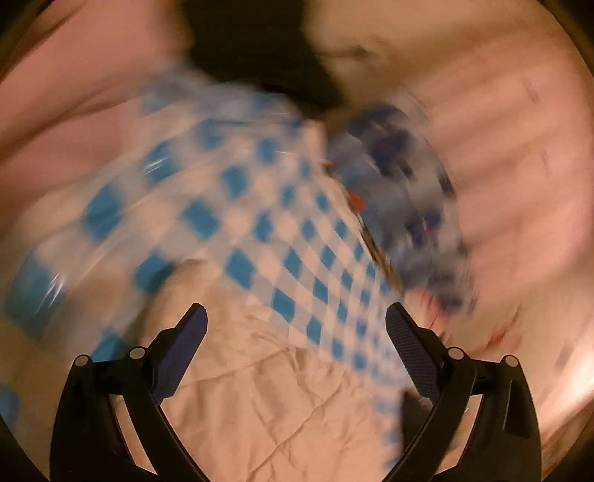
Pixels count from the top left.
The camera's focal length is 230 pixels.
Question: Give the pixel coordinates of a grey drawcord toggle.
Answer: No grey drawcord toggle in view

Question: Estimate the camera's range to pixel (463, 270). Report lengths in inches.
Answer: 43.7

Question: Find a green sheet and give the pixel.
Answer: Not in the image

